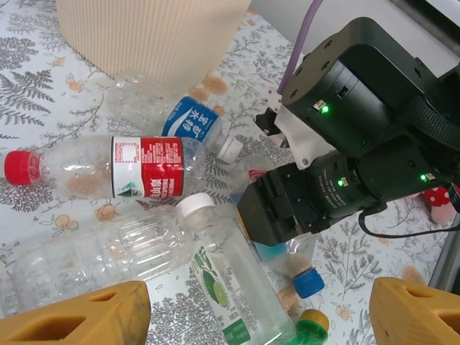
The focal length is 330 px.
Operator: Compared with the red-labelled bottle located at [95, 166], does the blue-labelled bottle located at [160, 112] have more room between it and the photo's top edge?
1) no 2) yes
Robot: 1
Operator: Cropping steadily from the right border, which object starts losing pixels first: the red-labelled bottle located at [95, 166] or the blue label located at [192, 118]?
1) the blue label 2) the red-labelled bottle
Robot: 1
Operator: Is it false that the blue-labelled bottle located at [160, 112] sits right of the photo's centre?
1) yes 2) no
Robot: 1
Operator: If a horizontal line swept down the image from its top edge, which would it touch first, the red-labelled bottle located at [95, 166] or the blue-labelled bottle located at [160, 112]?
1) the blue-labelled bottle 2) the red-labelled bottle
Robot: 1
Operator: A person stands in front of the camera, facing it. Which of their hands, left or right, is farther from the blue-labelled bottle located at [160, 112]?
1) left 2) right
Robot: 1
